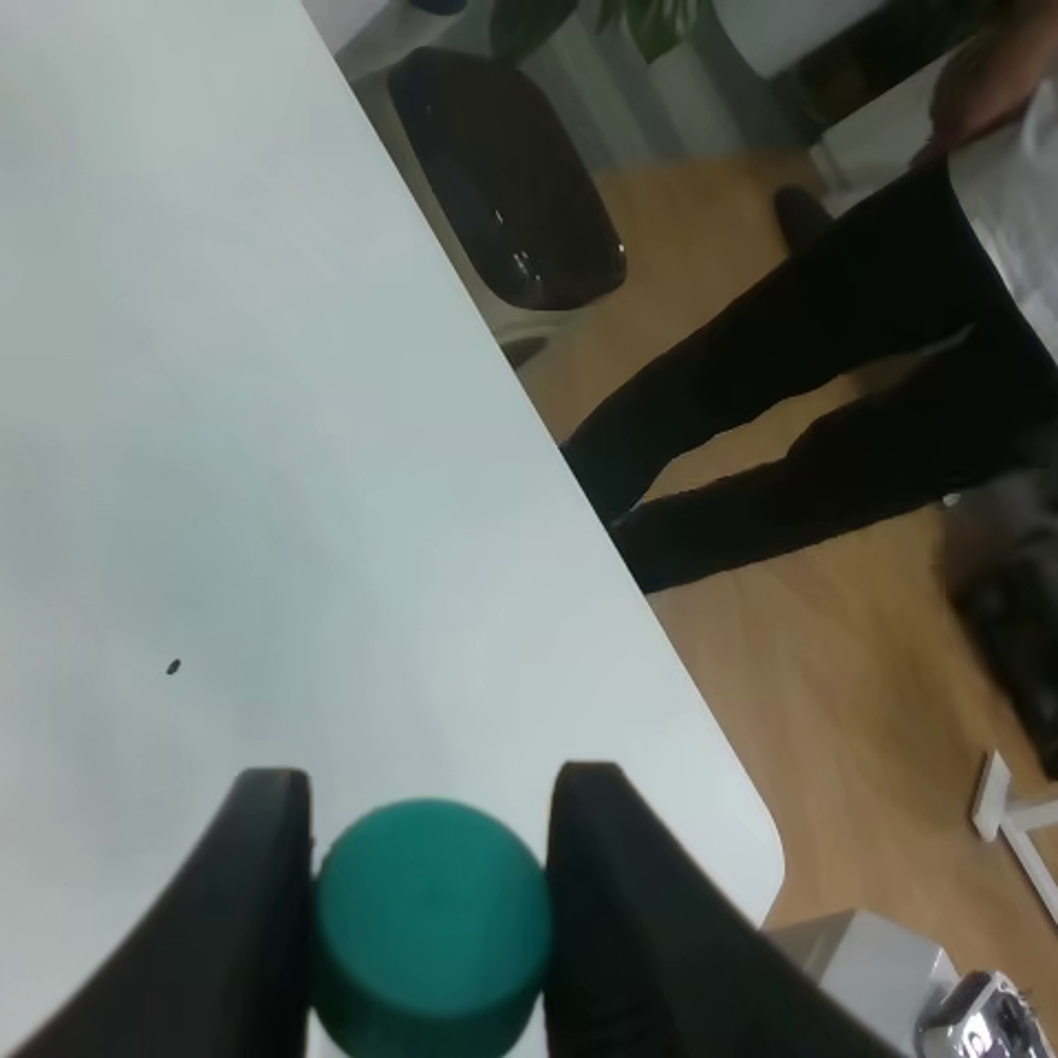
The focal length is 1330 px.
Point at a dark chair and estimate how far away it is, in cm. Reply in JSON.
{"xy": [512, 186], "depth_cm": 143.1}
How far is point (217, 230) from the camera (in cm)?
54.7
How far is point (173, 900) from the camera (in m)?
0.096
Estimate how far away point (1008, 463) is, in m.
1.436
